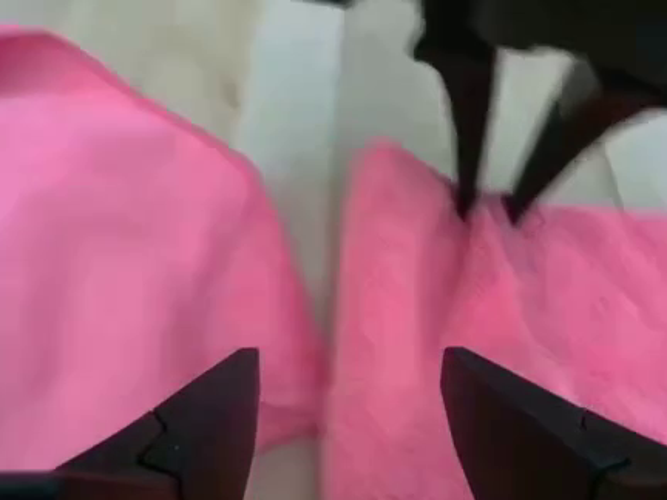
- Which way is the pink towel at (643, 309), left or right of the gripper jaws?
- right
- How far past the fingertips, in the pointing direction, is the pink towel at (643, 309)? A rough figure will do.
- 8 cm
